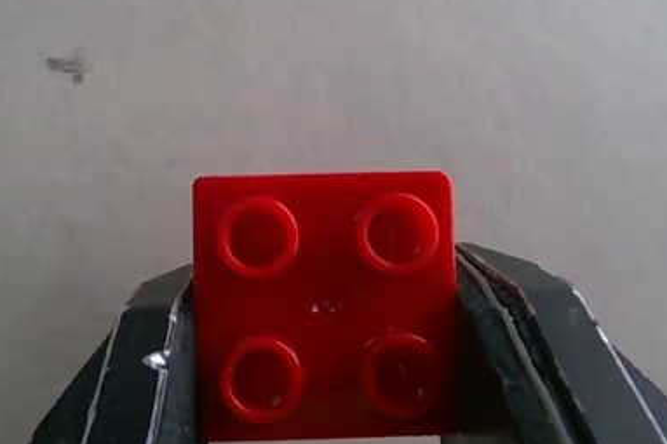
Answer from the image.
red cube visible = yes
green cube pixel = not in view
